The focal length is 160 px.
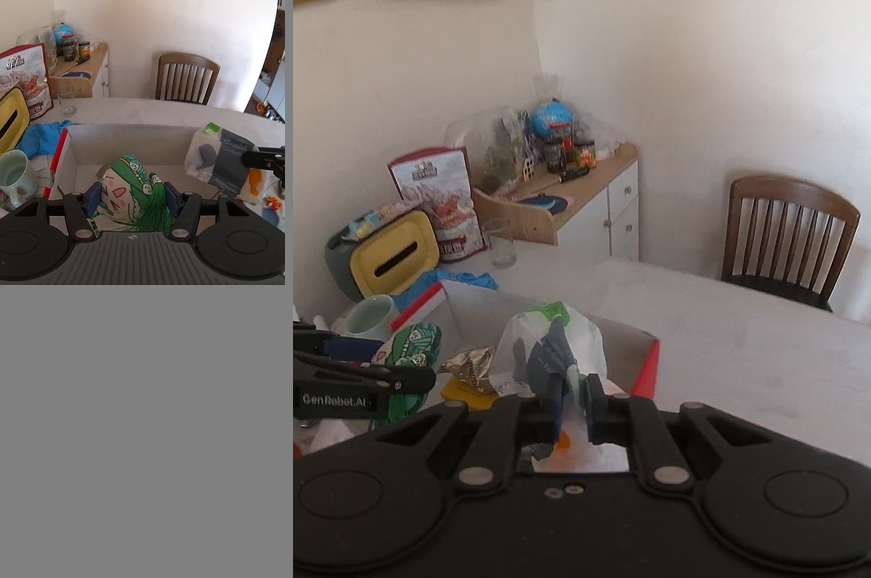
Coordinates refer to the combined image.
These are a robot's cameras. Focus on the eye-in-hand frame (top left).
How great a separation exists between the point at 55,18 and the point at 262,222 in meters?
1.177

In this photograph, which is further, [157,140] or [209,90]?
[209,90]

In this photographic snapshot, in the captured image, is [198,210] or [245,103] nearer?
[198,210]

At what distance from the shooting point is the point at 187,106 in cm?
53.8

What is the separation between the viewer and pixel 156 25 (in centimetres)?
85.2

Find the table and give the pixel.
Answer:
(156, 112)

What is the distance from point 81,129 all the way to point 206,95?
3.647ft

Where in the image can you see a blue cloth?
(44, 138)

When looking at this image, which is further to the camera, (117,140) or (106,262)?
(117,140)

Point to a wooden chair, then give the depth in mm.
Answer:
(186, 76), 1080 mm

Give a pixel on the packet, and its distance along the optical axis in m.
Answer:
[219,162], 0.175 m

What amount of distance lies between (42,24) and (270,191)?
1217 millimetres

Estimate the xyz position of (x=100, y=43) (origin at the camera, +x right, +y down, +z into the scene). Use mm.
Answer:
(-259, -642, 896)

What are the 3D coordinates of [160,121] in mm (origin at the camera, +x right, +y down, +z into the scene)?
(51, -61, 470)

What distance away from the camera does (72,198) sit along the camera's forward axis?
0.088 metres

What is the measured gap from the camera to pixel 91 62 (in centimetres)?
70.6

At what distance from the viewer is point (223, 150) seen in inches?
6.84

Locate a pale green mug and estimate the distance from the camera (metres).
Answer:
[13, 173], 0.266 metres

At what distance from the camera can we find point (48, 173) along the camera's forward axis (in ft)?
1.023

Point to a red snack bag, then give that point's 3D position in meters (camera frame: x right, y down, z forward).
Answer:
(24,74), at (-0.313, -0.186, 0.330)

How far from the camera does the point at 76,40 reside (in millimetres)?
749

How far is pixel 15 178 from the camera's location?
267 mm

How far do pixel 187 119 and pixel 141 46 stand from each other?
2.453 ft
